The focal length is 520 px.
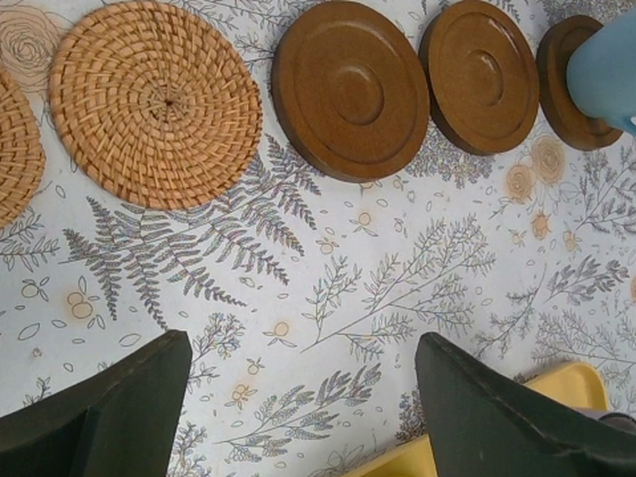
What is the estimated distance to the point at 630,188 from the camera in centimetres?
46.9

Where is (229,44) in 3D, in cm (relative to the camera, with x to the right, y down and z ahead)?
(-4.9, -10.5, 28.9)

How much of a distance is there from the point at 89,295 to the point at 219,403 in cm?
8.7

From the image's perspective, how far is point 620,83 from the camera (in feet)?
1.247

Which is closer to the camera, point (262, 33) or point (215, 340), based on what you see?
point (215, 340)

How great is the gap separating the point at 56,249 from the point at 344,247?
15.9 centimetres

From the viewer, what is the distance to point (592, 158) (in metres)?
0.445

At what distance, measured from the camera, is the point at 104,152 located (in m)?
0.252

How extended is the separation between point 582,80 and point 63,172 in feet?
1.223

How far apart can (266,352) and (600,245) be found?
31.7 cm

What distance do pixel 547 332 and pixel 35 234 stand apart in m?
0.359

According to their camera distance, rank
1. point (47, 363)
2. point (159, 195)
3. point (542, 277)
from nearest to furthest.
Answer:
point (47, 363), point (159, 195), point (542, 277)

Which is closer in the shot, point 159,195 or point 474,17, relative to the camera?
point 159,195

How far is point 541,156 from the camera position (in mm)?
413

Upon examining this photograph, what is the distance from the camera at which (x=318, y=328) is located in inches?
11.98

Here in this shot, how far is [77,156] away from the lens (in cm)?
24.6

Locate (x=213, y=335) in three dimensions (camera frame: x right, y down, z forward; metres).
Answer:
(-0.056, 0.052, 0.274)

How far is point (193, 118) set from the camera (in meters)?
0.274

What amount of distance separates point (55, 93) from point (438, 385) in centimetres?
22.0

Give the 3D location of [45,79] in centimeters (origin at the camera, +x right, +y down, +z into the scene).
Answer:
(-12.9, -7.5, 24.8)

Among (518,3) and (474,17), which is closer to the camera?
(474,17)

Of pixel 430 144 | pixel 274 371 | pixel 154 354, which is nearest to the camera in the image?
pixel 154 354

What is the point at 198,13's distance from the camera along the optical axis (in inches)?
11.33
